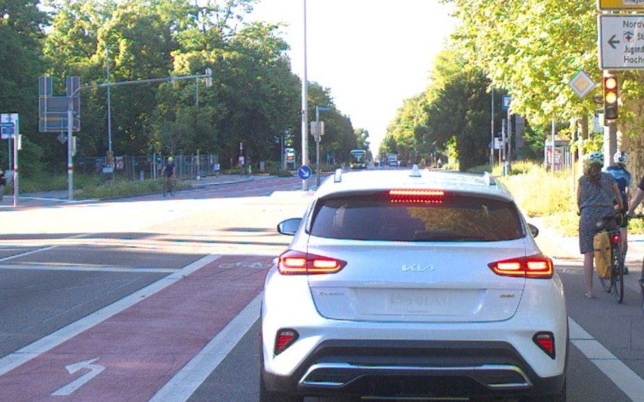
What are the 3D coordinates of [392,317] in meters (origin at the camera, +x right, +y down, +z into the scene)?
(0.38, 0.60, 6.09)

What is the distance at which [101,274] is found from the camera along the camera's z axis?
52.5 feet

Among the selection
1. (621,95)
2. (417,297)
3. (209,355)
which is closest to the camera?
(417,297)

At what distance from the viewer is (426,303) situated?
6043mm

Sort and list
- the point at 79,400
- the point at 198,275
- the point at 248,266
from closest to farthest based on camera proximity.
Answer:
the point at 79,400
the point at 198,275
the point at 248,266

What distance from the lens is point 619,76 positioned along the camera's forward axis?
25210 millimetres

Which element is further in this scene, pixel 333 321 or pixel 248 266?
pixel 248 266

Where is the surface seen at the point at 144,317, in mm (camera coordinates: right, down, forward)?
(-1752, 1107, 11515)

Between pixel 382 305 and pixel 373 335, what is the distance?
164mm

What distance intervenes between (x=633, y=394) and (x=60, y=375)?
13.5 feet

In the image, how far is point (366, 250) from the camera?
6.17m

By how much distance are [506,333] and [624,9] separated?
55.7 feet

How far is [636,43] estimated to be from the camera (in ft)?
71.4

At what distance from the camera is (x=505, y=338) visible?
6079 mm

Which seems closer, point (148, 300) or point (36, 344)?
point (36, 344)

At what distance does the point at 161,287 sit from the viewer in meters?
14.4

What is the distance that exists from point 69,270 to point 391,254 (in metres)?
11.0

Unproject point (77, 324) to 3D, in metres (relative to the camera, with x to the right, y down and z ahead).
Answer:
(-2.33, 1.12, 11.19)

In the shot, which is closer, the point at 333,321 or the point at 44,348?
the point at 333,321

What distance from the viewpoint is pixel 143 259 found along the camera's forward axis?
1816 cm

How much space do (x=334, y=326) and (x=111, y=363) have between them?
3.35 metres

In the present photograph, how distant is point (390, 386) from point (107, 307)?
262 inches

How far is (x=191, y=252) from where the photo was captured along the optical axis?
1971cm
